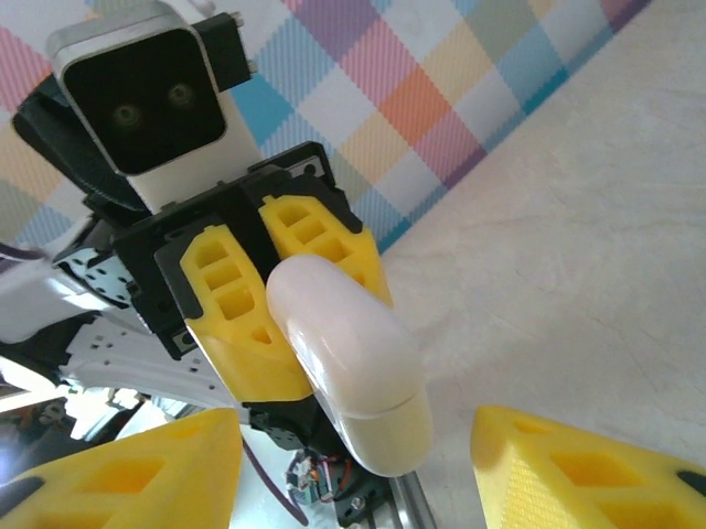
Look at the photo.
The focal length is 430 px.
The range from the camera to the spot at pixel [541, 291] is 45.6 cm.
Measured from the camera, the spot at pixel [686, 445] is 29.8 cm away.
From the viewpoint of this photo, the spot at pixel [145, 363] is 42.8 cm away.
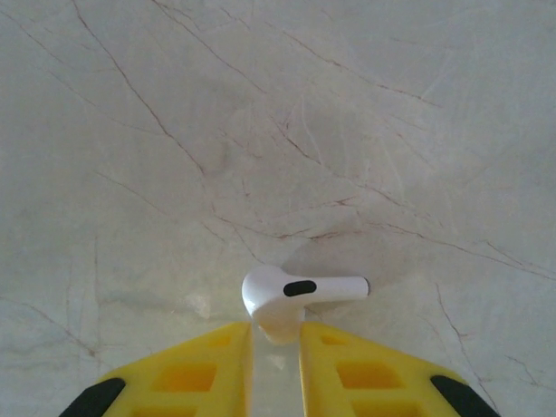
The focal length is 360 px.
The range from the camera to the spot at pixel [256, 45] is 9.1 cm.
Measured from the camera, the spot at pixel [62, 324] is 10.8 cm away.
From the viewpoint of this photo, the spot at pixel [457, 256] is 9.6 cm away.
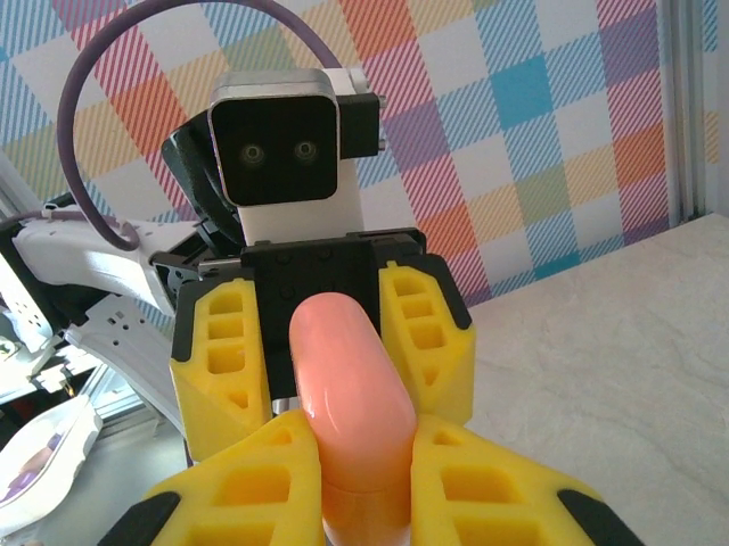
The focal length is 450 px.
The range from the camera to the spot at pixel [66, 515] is 68.6 cm.
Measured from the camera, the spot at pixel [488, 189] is 74.2 cm away.
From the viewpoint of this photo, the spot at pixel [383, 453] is 7.6 cm away.
